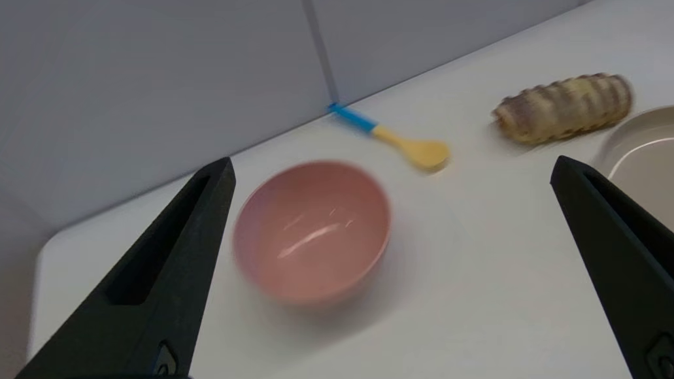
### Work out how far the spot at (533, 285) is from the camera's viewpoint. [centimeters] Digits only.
37

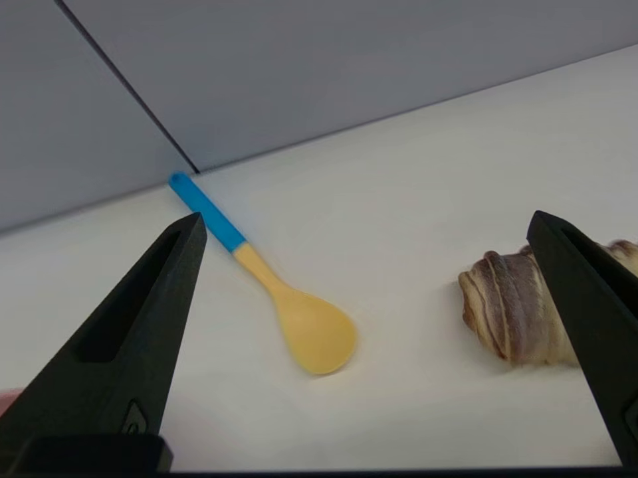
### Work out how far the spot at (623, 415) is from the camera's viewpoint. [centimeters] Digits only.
8

